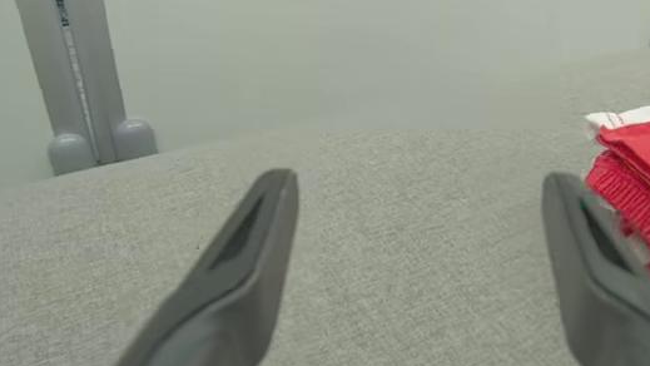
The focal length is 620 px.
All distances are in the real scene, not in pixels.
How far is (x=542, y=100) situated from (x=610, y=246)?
39.6 centimetres

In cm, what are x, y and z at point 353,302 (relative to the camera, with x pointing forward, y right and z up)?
(27.3, 1.3, -5.3)

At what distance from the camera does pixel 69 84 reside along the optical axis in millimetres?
670

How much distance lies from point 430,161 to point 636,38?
87.5cm

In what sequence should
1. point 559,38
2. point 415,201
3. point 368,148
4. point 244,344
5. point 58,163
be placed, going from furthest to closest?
1. point 559,38
2. point 58,163
3. point 368,148
4. point 415,201
5. point 244,344

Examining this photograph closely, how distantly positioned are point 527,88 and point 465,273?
0.818 feet

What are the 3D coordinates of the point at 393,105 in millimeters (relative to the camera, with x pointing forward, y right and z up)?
(458, 53, 58)

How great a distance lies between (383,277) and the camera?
28.5 centimetres

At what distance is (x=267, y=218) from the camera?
0.093 metres

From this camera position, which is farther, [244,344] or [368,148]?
[368,148]

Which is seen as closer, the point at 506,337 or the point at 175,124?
the point at 506,337

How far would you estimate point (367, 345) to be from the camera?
9.92 inches

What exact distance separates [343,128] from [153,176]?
130mm

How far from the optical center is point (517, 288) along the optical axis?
27.6 cm

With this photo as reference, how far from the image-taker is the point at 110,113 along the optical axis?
2.307ft

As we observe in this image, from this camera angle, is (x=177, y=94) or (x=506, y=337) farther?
(x=177, y=94)

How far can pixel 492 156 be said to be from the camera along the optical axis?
0.380m

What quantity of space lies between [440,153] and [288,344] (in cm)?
17.9

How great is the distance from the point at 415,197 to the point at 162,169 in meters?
0.160

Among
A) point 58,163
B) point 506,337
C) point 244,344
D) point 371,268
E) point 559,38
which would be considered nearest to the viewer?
point 244,344

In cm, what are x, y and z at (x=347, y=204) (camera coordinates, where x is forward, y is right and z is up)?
(33.7, 1.3, -1.2)

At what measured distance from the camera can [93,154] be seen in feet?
2.331

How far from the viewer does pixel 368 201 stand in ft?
1.116
